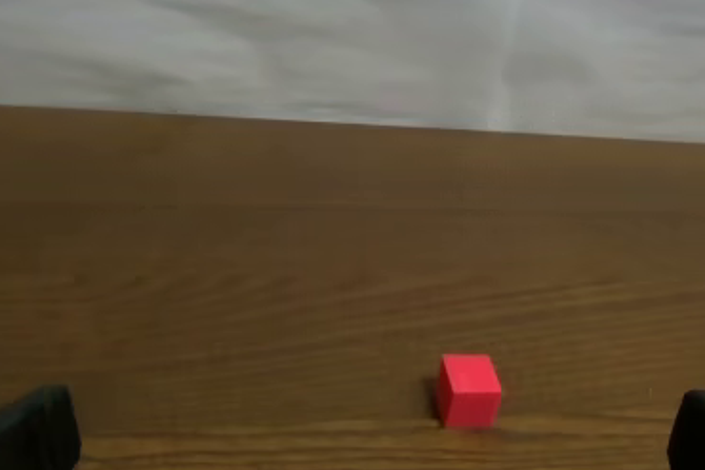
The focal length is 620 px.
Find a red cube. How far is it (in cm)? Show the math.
Position in the image: (469, 389)
Opposite edges: (468, 354), (468, 427)
Size in pixels = 427 - 354 = 73 px
True size ≈ 3.7 cm
Depth = focal length × true size / size in pixels = 620 × 3.7 / 73 = 31.4 cm
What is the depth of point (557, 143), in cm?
68.6
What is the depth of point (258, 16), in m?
0.596
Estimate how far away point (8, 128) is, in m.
0.565
